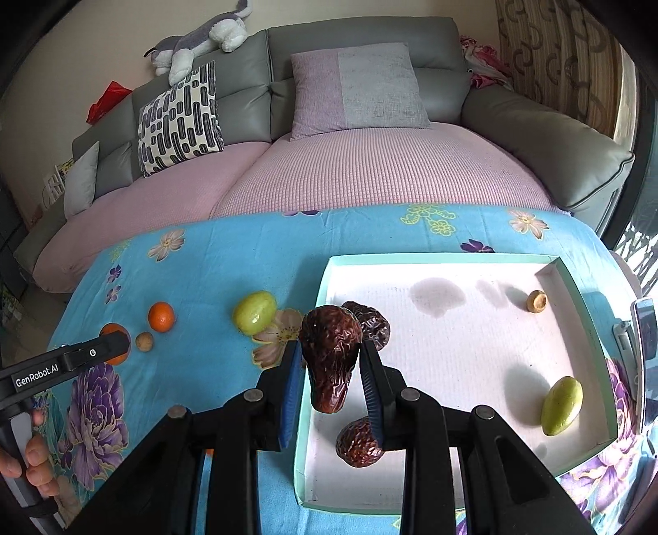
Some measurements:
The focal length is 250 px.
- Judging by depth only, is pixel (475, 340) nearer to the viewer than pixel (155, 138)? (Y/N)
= Y.
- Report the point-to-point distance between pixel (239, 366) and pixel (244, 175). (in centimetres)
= 49.7
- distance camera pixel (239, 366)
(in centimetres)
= 22.9
